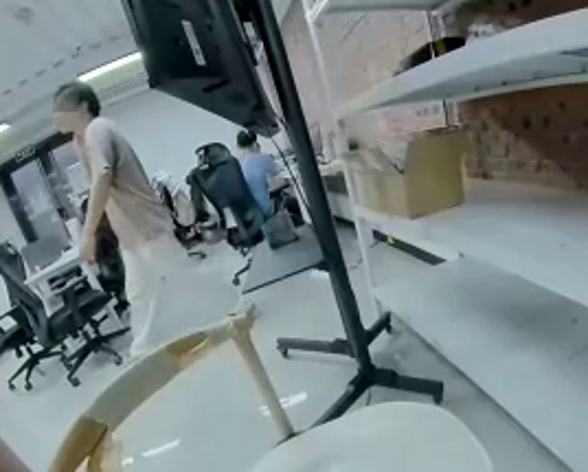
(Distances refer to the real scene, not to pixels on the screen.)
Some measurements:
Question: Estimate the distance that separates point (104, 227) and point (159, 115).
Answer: 247 cm.

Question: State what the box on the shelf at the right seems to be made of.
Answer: The box seems to be made of cardboard.

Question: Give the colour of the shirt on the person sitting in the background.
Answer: Blue

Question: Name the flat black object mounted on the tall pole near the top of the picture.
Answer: A monitor or TV screen

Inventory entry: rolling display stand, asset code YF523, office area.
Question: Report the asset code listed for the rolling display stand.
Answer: The asset code for the rolling display stand is YF523.

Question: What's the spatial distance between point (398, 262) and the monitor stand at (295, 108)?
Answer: 152 cm.

